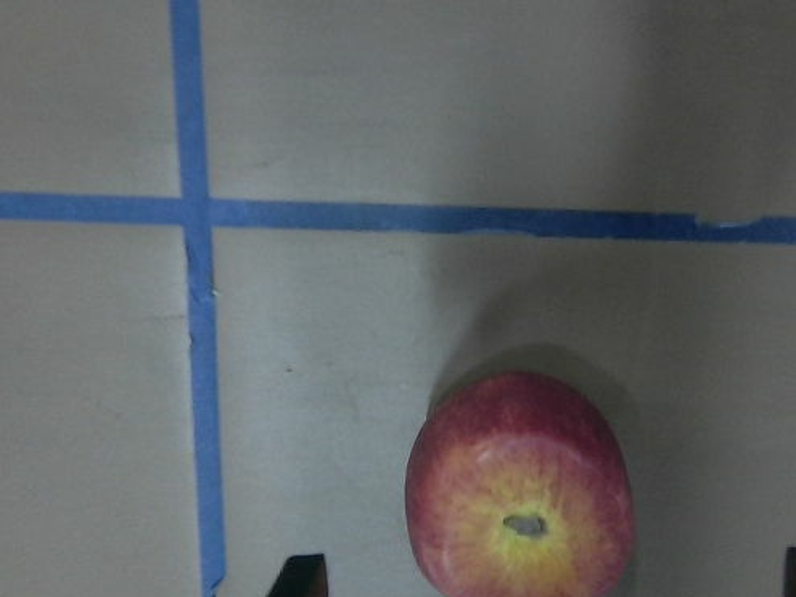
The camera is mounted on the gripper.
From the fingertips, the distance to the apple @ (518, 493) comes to 6.0 centimetres.
